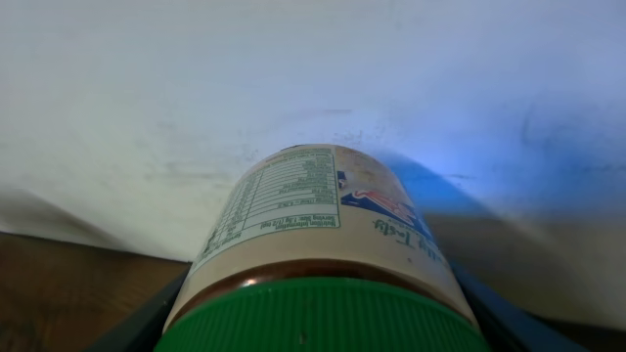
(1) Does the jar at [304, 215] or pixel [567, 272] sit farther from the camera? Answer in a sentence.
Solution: Between the jar at [304, 215] and pixel [567, 272], the greater distance from the camera belongs to pixel [567, 272].
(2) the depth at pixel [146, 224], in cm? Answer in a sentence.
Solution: The distance from the camera to pixel [146, 224] is 31.3 cm.
